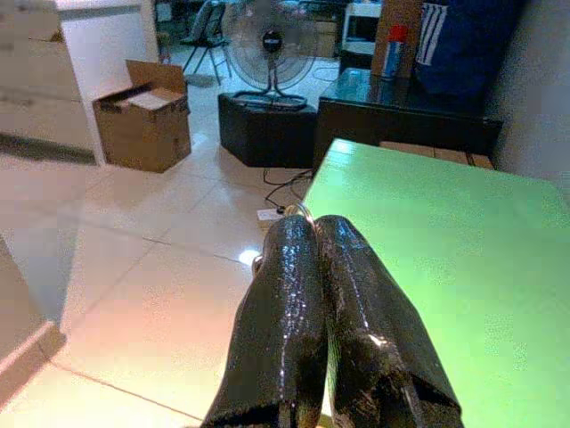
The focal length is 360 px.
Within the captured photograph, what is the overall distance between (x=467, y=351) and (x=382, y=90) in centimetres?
94.3

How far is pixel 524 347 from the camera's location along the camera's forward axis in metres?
0.359

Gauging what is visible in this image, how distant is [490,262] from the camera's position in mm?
463

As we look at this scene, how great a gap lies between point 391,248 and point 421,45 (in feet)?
3.000

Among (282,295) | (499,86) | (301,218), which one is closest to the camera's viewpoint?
(282,295)

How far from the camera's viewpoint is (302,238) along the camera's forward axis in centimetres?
8.1

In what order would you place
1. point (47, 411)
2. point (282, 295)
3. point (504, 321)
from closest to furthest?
point (282, 295)
point (504, 321)
point (47, 411)

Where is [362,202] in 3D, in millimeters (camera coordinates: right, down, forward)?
(119, -14, 566)

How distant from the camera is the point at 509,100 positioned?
930 millimetres

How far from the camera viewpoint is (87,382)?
828 mm

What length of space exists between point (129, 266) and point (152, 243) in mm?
115

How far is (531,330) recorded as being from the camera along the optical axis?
1.235 ft

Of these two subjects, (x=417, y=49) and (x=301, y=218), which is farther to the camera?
(x=417, y=49)

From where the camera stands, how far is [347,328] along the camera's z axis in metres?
0.061

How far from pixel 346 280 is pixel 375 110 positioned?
100.7cm

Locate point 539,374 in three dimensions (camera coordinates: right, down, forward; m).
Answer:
(0.235, 0.150, 0.336)

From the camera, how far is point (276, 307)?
0.202 ft

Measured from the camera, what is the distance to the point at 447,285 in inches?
16.67

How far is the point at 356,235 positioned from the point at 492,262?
1.503ft

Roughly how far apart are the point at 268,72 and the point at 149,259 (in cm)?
96.0

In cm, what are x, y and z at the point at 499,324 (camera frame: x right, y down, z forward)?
(22.6, 11.8, 38.1)

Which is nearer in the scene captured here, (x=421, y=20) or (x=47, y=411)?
(x=47, y=411)

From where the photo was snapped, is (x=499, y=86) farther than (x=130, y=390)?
Yes
